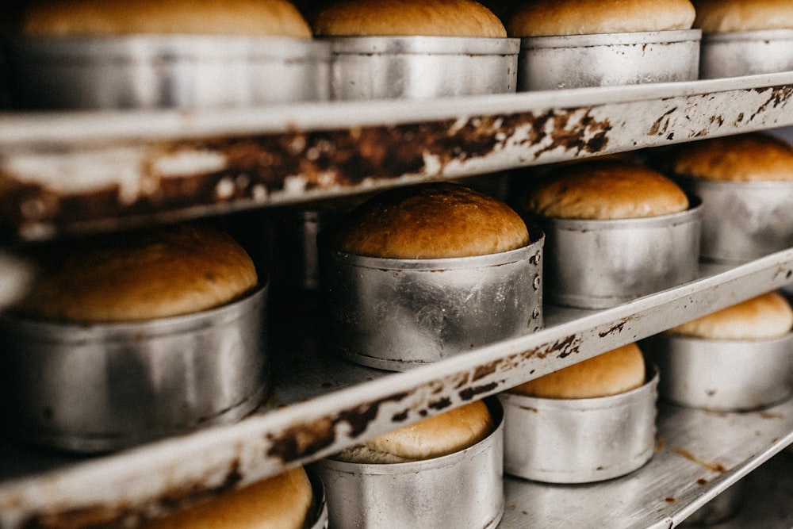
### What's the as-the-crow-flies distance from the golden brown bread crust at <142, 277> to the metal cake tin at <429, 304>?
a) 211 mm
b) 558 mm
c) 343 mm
a

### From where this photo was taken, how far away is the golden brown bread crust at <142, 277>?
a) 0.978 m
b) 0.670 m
b

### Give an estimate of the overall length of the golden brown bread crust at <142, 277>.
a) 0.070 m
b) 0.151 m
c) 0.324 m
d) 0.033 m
b

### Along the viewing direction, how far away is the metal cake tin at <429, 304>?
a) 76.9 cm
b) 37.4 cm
a

